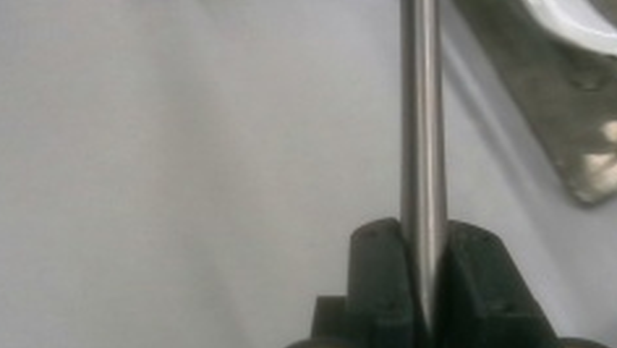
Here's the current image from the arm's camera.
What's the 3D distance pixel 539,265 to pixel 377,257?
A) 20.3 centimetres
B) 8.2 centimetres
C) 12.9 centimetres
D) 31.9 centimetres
C
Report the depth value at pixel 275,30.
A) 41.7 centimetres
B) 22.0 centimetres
B
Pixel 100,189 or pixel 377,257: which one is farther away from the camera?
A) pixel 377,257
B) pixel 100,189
B
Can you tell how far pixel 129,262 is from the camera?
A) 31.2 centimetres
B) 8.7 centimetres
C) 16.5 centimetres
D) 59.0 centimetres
C
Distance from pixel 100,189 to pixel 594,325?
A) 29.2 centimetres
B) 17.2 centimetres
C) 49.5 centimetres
B
